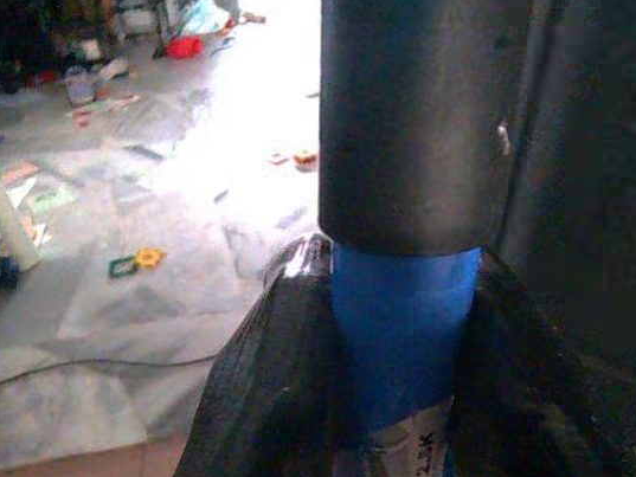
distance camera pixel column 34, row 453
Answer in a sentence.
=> The depth of pixel column 34, row 453 is 96.2 centimetres.
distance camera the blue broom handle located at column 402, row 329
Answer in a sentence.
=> The depth of the blue broom handle located at column 402, row 329 is 6.5 centimetres.
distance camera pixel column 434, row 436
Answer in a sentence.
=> The depth of pixel column 434, row 436 is 7.7 centimetres.
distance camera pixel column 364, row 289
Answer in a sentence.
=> The depth of pixel column 364, row 289 is 6.4 centimetres.
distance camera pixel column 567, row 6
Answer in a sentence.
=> The depth of pixel column 567, row 6 is 61.4 centimetres.
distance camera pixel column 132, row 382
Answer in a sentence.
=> The depth of pixel column 132, row 382 is 108.3 centimetres.
